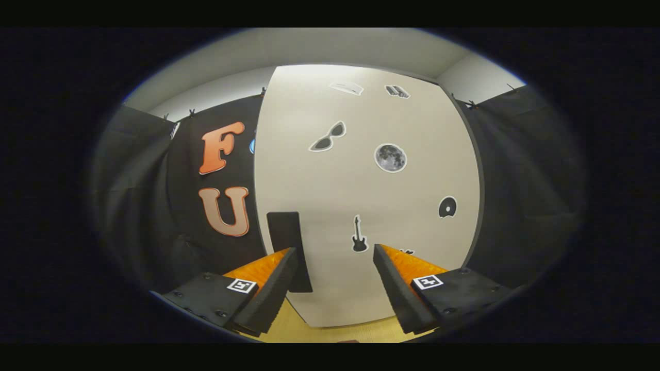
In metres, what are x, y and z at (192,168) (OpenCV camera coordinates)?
(-0.801, -0.156, 0.695)

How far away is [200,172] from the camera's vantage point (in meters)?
0.690

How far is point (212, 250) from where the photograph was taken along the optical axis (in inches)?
26.98

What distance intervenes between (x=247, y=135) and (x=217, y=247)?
0.675 meters

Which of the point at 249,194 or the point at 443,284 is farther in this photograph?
the point at 249,194

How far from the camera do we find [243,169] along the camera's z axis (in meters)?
0.682

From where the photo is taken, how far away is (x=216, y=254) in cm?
68.5

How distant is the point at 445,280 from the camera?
0.234 ft

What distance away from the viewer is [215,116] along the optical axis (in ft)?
2.377

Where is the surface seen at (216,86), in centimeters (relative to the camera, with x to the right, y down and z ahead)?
(-117.7, -122.3, 103.3)

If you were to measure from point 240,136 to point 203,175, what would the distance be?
0.311 meters

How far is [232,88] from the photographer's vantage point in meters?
1.013

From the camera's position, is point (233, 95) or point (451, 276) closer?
point (451, 276)

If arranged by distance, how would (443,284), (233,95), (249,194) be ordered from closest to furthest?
1. (443,284)
2. (249,194)
3. (233,95)

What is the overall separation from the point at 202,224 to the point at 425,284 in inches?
38.66

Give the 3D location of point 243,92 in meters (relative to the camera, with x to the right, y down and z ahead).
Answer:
(-0.740, -0.939, 1.000)

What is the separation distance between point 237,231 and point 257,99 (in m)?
0.803

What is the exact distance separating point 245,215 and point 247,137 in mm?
418

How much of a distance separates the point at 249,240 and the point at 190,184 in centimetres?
51.9

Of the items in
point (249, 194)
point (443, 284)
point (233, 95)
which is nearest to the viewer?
point (443, 284)

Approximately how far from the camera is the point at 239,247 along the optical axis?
0.680 metres

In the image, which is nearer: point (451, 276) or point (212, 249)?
point (451, 276)

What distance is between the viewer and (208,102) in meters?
1.003
